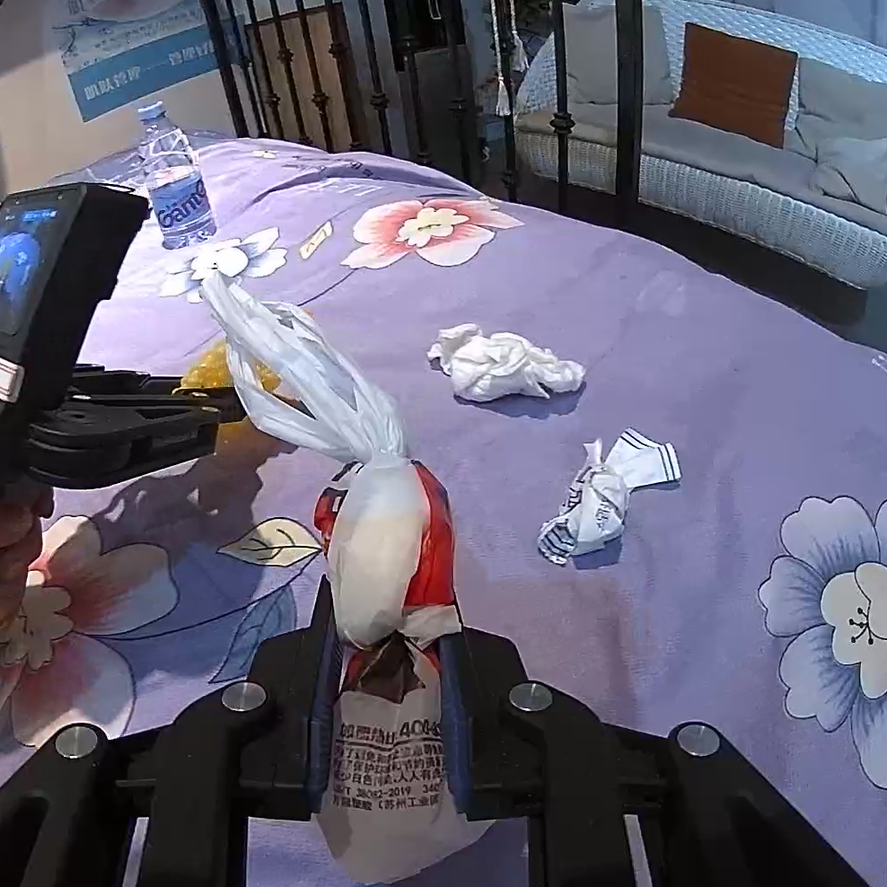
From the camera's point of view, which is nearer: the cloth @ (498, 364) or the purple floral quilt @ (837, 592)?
the purple floral quilt
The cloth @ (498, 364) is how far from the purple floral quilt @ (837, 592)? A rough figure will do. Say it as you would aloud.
twenty-one centimetres
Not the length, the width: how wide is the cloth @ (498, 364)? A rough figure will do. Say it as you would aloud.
four centimetres
